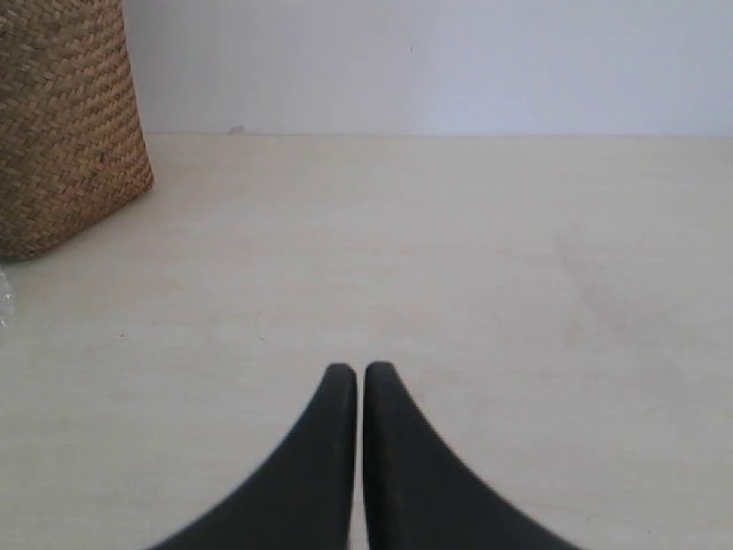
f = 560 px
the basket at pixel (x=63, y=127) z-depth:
44.5 centimeters.
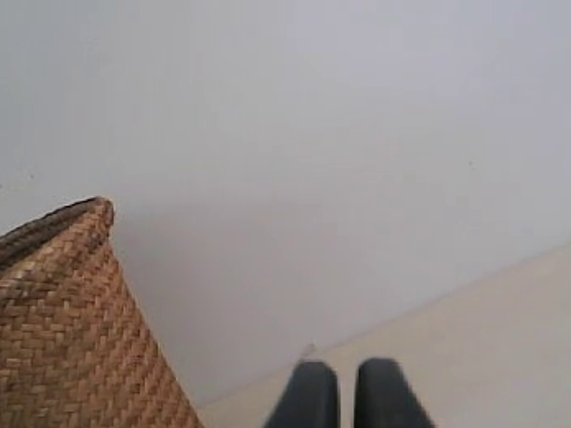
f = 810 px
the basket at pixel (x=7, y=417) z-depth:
49.2 centimeters.
